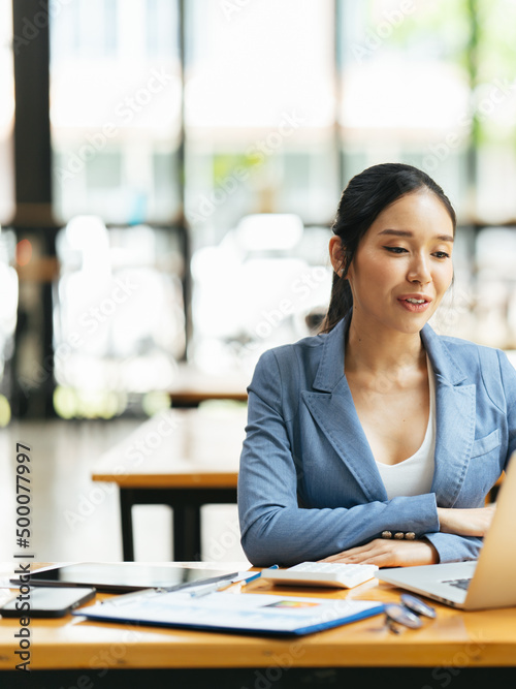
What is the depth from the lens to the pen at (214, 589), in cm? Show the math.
Opposite edges: (189, 593), (233, 582)
True size across the line of sight ≈ 4.7 cm
Apparent size = sqrt((233 - 189)^2 + (593 - 582)^2) = 45 px
Focal length ≈ 2320 px
Distance = focal length * true size / apparent size = 2320 * 4.7 / 45 = 242.3 cm
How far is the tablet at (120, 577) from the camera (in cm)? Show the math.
Opposite edges: (28, 576), (224, 576)
True size across the line of sight ≈ 20.8 cm
Apparent size = 224 - 28 = 196 px
Distance = focal length * true size / apparent size = 2320 * 20.8 / 196 = 246.2 cm
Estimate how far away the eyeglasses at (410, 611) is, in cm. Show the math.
Opposite edges: (388, 628), (428, 605)
True size across the line of sight ≈ 4.6 cm
Apparent size = sqrt((428 - 388)^2 + (628 - 605)^2) = 46 px
Distance = focal length * true size / apparent size = 2320 * 4.6 / 46 = 232.0 cm
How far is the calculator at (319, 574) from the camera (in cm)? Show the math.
Opposite edges: (260, 571), (372, 577)
True size across the line of sight ≈ 11.9 cm
Apparent size = sqrt((372 - 260)^2 + (577 - 571)^2) = 112 px
Distance = focal length * true size / apparent size = 2320 * 11.9 / 112 = 246.5 cm
